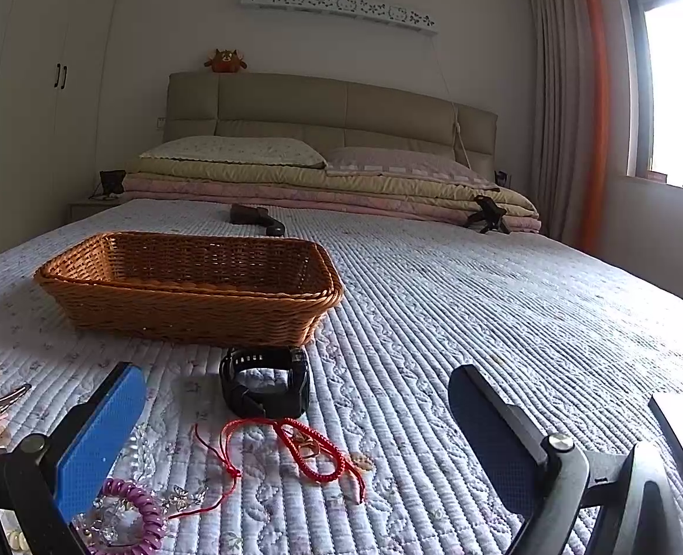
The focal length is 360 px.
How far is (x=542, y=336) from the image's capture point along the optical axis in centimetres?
40.6

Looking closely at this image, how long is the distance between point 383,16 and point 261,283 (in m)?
1.981

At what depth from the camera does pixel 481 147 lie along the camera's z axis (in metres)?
1.910

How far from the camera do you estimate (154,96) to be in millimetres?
1642

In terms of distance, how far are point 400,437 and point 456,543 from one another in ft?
0.299

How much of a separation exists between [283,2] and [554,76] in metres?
1.730

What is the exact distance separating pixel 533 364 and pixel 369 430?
8.49 inches

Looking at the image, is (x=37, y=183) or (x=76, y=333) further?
(x=37, y=183)

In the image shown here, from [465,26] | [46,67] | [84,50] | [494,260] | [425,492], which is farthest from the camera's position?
[465,26]

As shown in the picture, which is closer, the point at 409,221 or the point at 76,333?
the point at 76,333

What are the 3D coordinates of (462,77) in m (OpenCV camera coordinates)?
(0.786, -1.211, 1.889)

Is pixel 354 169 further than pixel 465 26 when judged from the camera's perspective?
No

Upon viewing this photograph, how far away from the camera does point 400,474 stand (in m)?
0.193

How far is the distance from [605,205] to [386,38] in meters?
1.555

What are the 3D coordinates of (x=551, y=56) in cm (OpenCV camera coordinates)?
(143.1, -139.4, 172.3)

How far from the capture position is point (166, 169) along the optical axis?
113.8cm

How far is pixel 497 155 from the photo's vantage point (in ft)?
6.812

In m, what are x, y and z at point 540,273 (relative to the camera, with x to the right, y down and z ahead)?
(0.468, -0.004, 0.747)

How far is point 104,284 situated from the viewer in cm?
24.2

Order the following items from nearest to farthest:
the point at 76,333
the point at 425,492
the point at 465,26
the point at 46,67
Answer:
1. the point at 425,492
2. the point at 76,333
3. the point at 46,67
4. the point at 465,26

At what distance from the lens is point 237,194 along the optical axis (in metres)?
1.187

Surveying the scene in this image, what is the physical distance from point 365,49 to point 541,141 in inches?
50.24

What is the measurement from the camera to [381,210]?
51.18 inches
